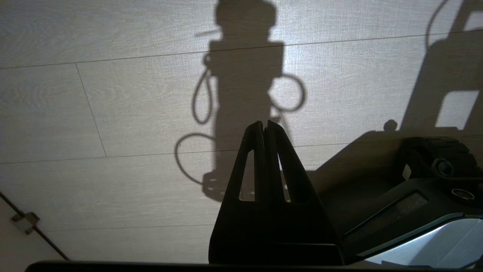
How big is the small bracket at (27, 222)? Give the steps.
Physical size: about 4.8 cm
Edge pixels: (18, 214), (33, 228)
Size in pixels = sqrt((33 - 18)^2 + (228 - 214)^2) = 21 px
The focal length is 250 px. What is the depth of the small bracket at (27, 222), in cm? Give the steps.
Distance = focal length * physical size / size in pixels = 250 * 4.8 / 21 = 57.1 cm
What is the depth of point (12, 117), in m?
0.499
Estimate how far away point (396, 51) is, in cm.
42.3
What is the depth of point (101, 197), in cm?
57.1
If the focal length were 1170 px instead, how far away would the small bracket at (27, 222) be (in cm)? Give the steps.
Distance = focal length * physical size / size in pixels = 1170 * 4.8 / 21 = 267.4 cm
